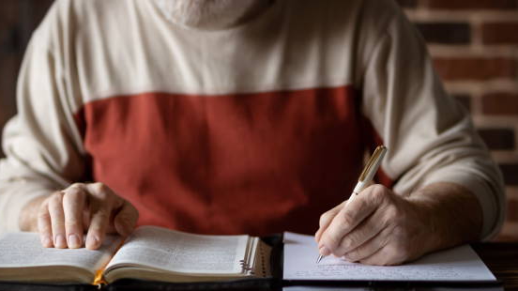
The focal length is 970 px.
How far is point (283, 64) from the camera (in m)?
1.263
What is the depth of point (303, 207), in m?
1.256
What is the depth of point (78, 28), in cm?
130.2
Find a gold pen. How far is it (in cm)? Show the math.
Pixel: (366, 176)
Edge pixels: (316, 262), (384, 146)
Apparent size = sqrt((384 - 316)^2 + (262 - 146)^2) = 134 px
Physical size: about 13.1 cm
Depth = focal length * physical size / apparent size = 970 * 13.1 / 134 = 94.8 cm
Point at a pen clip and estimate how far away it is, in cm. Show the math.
Pixel: (373, 163)
Edge pixels: (361, 181), (384, 146)
Apparent size = sqrt((384 - 361)^2 + (181 - 146)^2) = 42 px
Physical size: about 4.1 cm
Depth = focal length * physical size / apparent size = 970 * 4.1 / 42 = 94.7 cm
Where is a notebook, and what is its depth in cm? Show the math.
Pixel: (386, 280)
Edge pixels: (282, 274), (500, 283)
Apparent size = sqrt((500 - 282)^2 + (283 - 274)^2) = 218 px
Physical size: about 19.6 cm
Depth = focal length * physical size / apparent size = 970 * 19.6 / 218 = 87.2 cm
